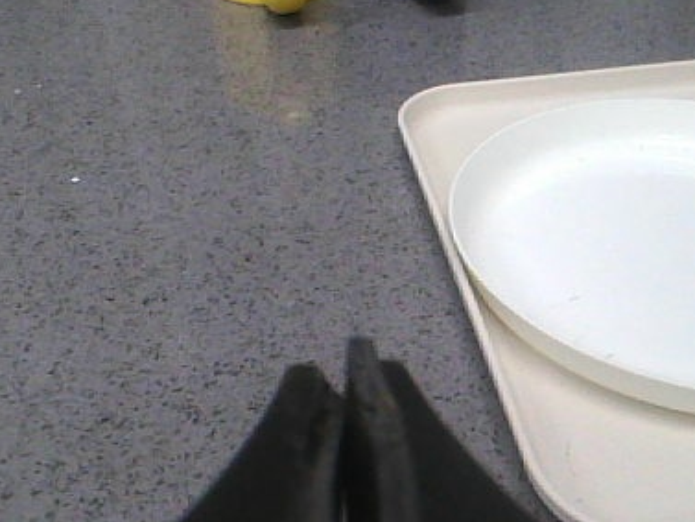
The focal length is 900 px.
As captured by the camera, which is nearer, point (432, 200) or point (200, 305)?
point (200, 305)

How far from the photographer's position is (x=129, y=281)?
353mm

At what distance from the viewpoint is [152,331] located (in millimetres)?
330

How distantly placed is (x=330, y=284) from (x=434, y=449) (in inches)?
10.24

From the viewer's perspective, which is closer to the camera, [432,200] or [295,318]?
[295,318]

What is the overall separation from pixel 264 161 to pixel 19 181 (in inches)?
4.40

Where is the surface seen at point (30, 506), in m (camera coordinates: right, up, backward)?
(-0.093, -0.072, -0.271)

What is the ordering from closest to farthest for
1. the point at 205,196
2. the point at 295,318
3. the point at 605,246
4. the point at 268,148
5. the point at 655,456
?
the point at 655,456, the point at 295,318, the point at 605,246, the point at 205,196, the point at 268,148

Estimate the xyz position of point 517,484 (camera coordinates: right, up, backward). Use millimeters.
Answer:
(50, -65, -269)

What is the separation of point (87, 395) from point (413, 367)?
11.0 cm

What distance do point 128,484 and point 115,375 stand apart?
0.156ft

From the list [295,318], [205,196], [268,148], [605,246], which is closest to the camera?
[295,318]

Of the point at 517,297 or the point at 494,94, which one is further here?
the point at 494,94

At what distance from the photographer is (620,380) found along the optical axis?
29.1cm

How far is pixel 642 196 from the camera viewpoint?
1.258 ft

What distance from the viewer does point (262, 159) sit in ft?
1.39

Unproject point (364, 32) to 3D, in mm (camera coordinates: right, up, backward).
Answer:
(10, 137, -535)

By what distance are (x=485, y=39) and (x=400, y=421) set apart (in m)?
0.46

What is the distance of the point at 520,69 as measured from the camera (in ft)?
1.60

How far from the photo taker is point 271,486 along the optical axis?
0.273 feet

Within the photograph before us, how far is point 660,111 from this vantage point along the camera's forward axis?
0.42 metres

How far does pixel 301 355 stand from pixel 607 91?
0.24 metres

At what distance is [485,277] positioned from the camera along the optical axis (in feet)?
1.12
